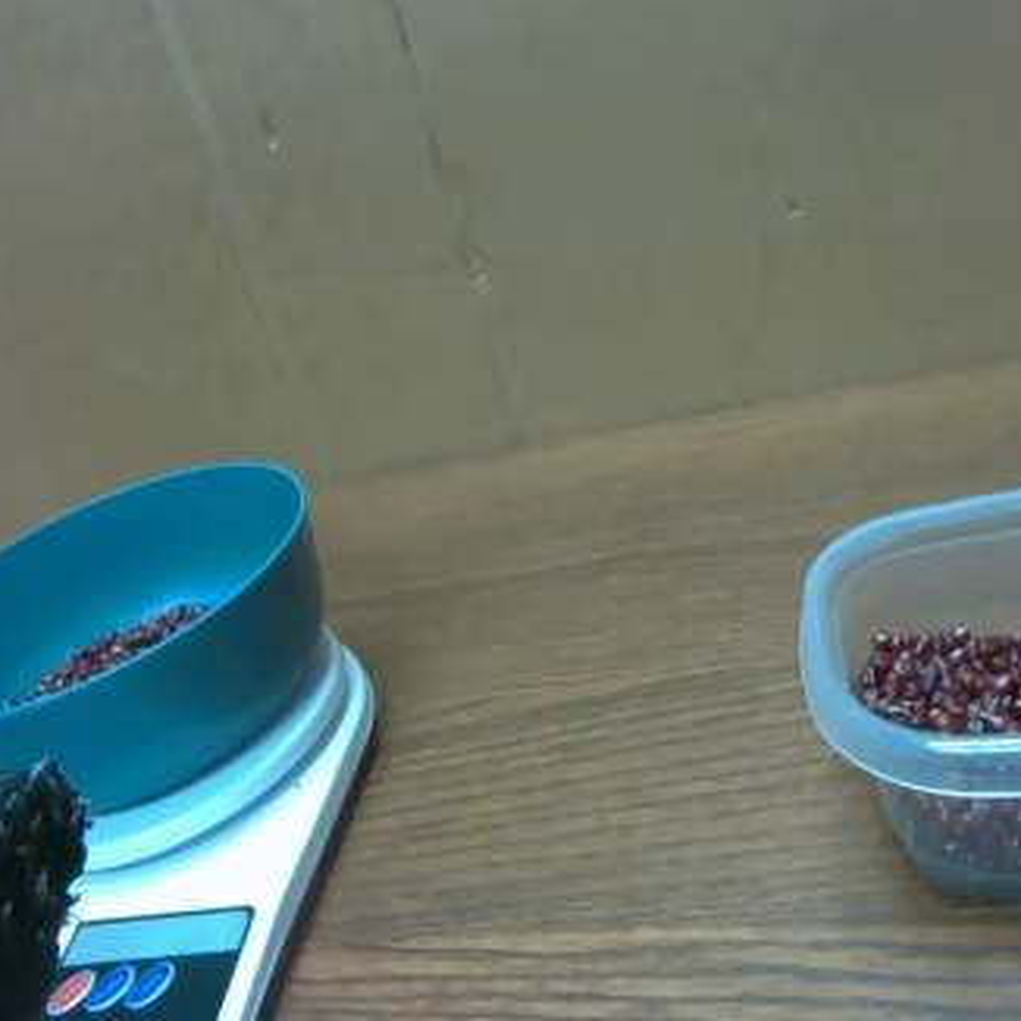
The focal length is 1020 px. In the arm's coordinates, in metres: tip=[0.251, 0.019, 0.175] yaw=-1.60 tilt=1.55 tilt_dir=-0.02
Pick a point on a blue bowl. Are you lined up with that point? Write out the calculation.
Blue bowl: pixel (198, 537)
Going straight down, the gripper lands: below the image
Offset right in the image ≈ -0.213 m
Offset up in the image ≈ 0.331 m
Image right, in the arm's axes = (cos(yaw), sin(yaw)) = (cos(-1.60), sin(-1.60)) = (-0.029, -1.000)
Image up, in the arm's axes = (-sin(yaw), cos(yaw)) = (1.000, -0.029)
Move = offset right × image right + offset up × image up = -0.213 × (-0.029, -1.000) + 0.331 × (1.000, -0.029) = (0.337, 0.203) m
Goal = tip + move = (0.251, 0.019) + (0.337, 0.203) = (0.588, 0.222) m
Distance to move = √(0.337² + 0.203²) = 0.393 m
Lined up (within 0.02 m)? 0.393 ≥ 0.02, so no
